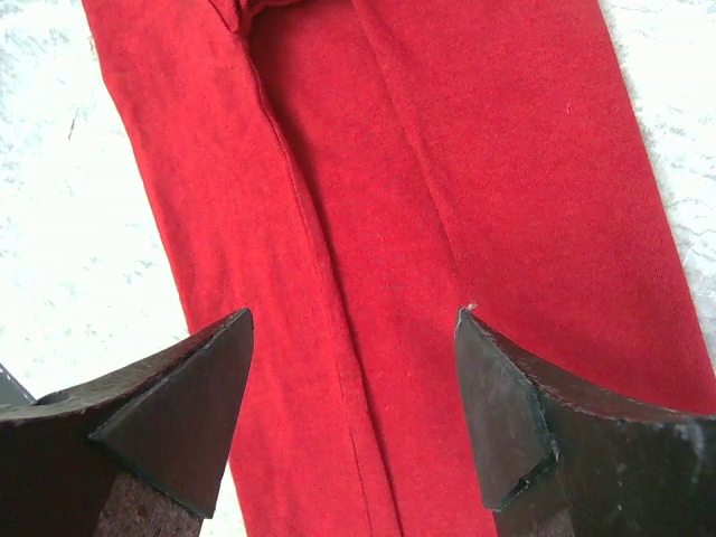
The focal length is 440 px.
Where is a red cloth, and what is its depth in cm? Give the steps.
Pixel: (364, 168)
Opposite edges: (183, 301), (645, 155)
Apparent size = sqrt((645 - 183)^2 + (301 - 155)^2) = 485 px
Actual size: about 26.8 cm
Distance from the camera = focal length * actual size / apparent size = 440 * 26.8 / 485 = 24.3 cm
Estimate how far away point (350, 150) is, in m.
0.228
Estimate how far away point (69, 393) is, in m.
0.081
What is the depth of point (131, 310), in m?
0.320
